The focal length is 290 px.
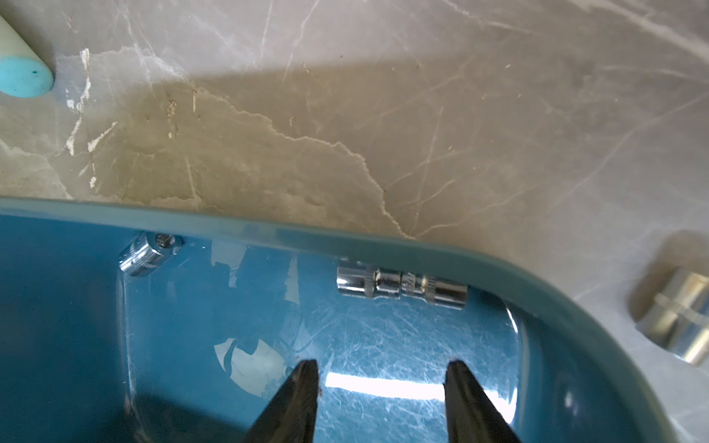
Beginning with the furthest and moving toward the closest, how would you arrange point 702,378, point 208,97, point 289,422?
point 208,97 → point 702,378 → point 289,422

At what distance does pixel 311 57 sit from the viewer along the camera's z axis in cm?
13.0

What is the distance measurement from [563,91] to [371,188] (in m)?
0.082

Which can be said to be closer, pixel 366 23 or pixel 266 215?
pixel 366 23

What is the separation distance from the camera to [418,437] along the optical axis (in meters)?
0.134

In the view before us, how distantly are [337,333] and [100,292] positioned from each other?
0.443ft

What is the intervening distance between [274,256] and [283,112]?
2.57 inches

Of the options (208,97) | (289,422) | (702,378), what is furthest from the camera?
(208,97)

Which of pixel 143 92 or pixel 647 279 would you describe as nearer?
pixel 647 279

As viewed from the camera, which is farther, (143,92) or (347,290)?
(143,92)

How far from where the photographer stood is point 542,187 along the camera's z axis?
0.350ft

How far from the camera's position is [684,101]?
90mm

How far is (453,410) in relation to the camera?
0.260 ft

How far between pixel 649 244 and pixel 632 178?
0.077 feet

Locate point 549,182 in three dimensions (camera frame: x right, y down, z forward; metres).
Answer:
(0.076, -0.014, 0.106)

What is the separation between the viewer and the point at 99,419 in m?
0.174

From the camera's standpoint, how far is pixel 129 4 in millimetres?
161

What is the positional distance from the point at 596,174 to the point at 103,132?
25.4 centimetres

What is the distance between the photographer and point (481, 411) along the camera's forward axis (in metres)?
0.069

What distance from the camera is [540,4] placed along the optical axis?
0.100m

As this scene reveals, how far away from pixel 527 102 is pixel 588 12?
3.4cm

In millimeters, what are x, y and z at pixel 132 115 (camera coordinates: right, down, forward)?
(-125, -57, 170)

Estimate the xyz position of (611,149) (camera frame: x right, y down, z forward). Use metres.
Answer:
(0.094, -0.025, 0.098)
